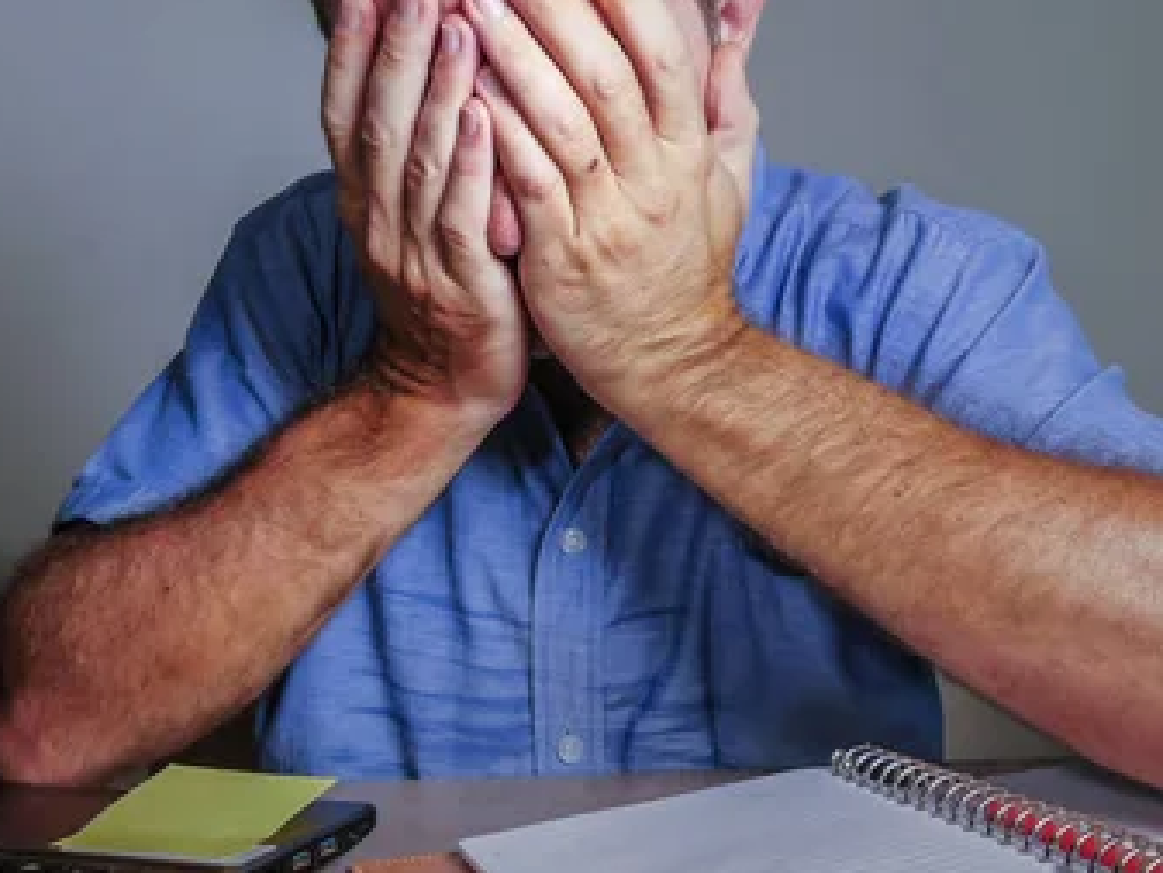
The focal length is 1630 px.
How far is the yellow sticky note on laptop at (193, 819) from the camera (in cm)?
73.9
